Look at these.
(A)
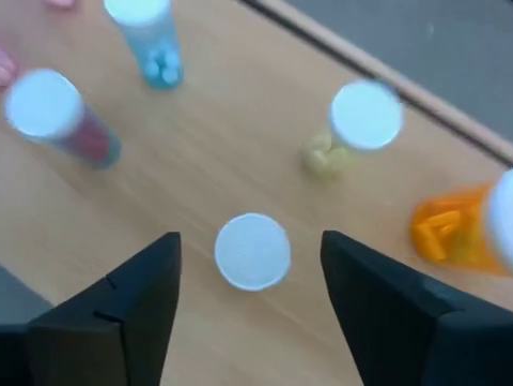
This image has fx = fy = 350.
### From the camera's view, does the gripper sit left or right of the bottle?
right

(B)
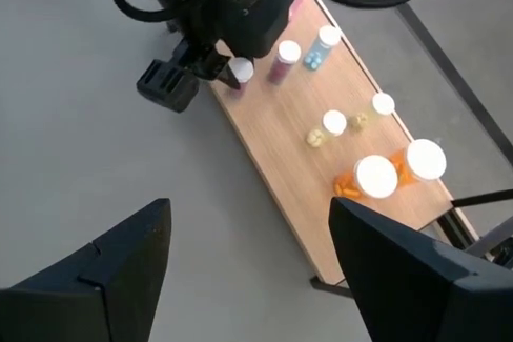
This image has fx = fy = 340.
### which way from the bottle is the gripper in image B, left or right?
left

